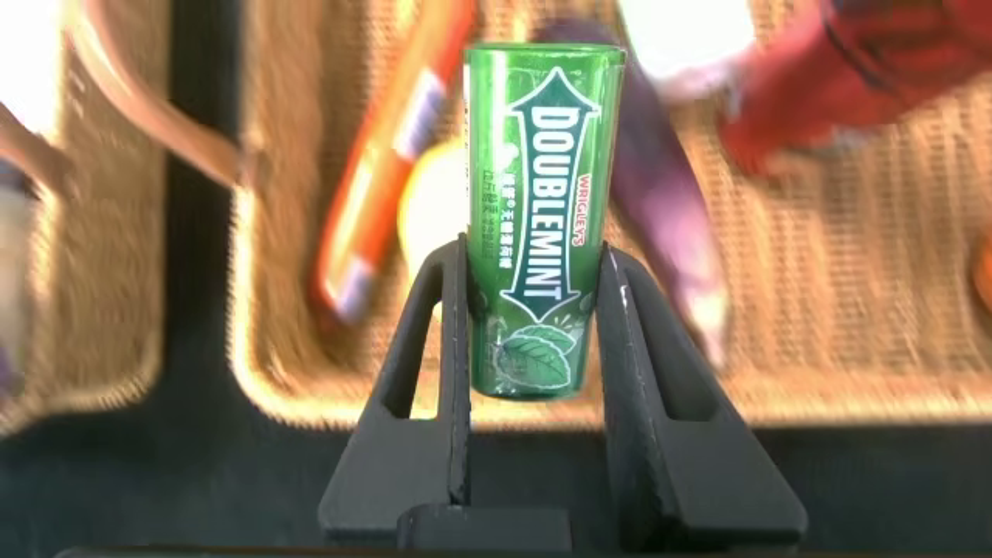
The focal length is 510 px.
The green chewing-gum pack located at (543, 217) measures 2.8 cm across.
